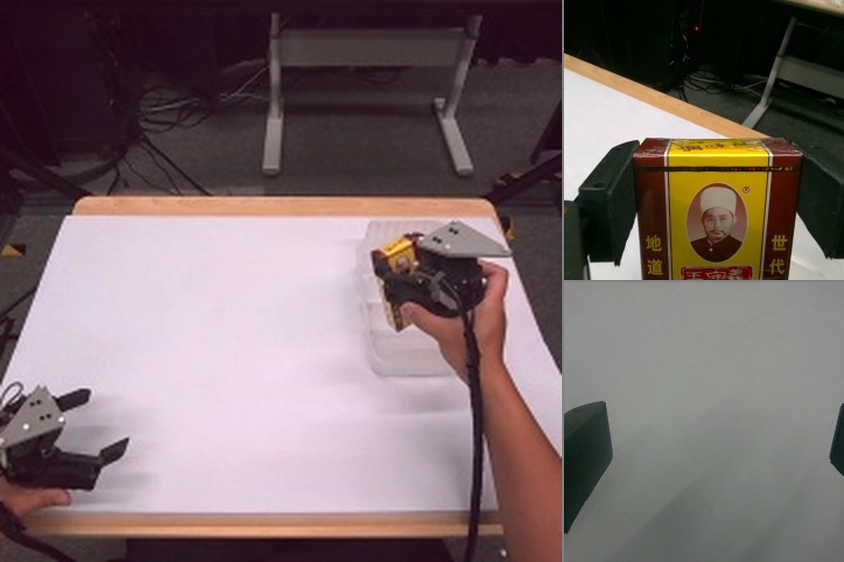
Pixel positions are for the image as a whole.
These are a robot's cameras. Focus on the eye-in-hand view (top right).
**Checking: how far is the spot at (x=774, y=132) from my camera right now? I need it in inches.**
64.2 in.

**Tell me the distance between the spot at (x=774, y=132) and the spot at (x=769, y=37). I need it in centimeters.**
73.4 cm.

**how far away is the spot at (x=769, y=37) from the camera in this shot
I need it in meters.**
1.863 m.

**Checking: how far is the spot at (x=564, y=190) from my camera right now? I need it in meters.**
0.274 m.

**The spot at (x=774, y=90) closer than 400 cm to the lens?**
Yes.

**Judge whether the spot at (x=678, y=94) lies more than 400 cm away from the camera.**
No.

